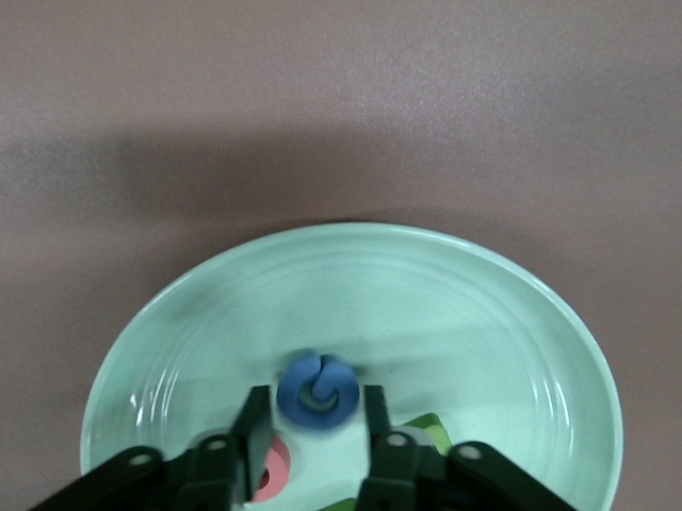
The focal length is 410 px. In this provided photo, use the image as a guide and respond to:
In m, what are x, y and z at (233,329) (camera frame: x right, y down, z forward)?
(-0.041, 0.027, 0.156)

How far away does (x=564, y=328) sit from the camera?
0.140 m

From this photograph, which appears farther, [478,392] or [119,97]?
[478,392]

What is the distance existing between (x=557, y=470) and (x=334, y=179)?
0.148 meters

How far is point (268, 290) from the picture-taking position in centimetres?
15.1

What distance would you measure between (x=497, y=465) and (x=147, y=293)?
0.130 m

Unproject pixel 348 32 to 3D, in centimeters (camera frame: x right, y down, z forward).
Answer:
(0.2, -7.3, 13.3)

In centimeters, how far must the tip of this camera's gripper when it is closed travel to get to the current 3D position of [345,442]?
2.3

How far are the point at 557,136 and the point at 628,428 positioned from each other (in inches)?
5.22

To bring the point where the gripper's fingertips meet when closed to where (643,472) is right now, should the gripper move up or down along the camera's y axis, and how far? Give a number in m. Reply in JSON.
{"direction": "down", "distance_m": 0.038}

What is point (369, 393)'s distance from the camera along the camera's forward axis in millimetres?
149

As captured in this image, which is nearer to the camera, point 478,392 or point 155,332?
point 155,332

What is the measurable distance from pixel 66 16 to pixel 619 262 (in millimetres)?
211

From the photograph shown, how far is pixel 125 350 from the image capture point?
13.5 centimetres

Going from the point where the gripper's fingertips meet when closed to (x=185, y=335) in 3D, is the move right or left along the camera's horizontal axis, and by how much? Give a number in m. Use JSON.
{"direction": "left", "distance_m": 0.047}

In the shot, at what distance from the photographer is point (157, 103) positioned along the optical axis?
0.450 feet

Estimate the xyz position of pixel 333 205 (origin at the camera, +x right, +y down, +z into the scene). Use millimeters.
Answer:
(-4, -18, 149)

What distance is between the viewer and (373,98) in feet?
0.456

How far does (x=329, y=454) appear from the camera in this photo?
6.85 inches

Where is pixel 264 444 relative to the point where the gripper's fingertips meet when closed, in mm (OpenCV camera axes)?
(-17, 7, -17)

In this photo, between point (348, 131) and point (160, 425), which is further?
point (160, 425)

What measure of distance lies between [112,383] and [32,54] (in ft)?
0.363

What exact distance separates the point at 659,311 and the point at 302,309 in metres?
0.143

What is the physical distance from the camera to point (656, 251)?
157 mm

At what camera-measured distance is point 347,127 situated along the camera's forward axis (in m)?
0.141
